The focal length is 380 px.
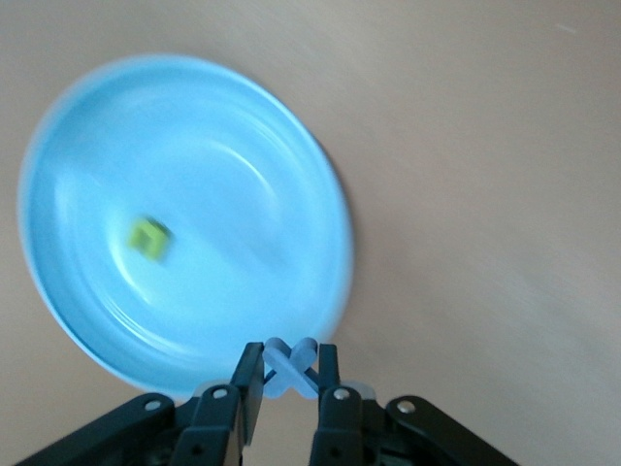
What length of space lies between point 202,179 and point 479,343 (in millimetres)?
193

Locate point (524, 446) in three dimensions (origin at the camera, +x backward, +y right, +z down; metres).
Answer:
(-0.234, 0.132, 0.131)

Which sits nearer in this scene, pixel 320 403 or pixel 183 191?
pixel 320 403

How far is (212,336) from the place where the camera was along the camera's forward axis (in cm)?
24.2

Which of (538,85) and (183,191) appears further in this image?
(183,191)

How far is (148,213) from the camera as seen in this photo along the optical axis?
0.23 meters

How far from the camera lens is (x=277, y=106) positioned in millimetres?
191

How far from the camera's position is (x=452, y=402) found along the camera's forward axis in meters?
0.23

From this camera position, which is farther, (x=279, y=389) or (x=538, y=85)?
(x=538, y=85)

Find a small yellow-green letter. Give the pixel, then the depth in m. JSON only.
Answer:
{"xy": [150, 239], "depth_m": 0.233}

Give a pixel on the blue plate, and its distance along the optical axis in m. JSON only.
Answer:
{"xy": [243, 126], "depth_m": 0.209}

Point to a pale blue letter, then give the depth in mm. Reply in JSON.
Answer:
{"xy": [289, 367], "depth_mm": 146}

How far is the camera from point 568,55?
18.8 cm

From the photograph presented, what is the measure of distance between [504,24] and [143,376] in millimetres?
291

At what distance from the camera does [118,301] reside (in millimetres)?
247

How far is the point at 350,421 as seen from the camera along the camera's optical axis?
0.10 metres

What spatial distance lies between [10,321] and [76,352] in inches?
2.16

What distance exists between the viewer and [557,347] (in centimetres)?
21.8

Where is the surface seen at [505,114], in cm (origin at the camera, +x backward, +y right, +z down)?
(-19.8, 10.1, -6.5)

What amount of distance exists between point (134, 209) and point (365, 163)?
0.475ft
